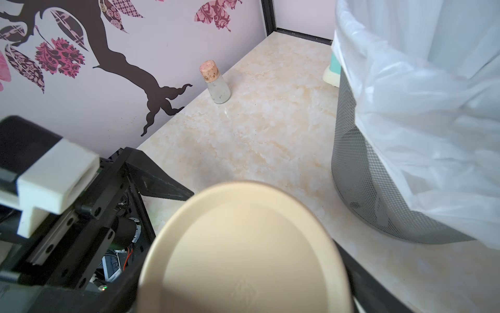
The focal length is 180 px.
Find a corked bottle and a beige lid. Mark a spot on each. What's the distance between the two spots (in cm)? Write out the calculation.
Corked bottle: at (219, 90), depth ≈ 53.7 cm
Beige lid: at (243, 252), depth ≈ 6.9 cm
Offset across the image ≈ 22.2 cm
Depth offset = 53.7 - 6.9 = 46.8 cm
Total distance = √(offset across the image² + depth offset²) = √(22.2² + 46.8²) = 51.8 cm
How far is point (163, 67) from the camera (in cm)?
57.2
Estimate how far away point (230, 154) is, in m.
0.457
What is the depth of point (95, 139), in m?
0.560
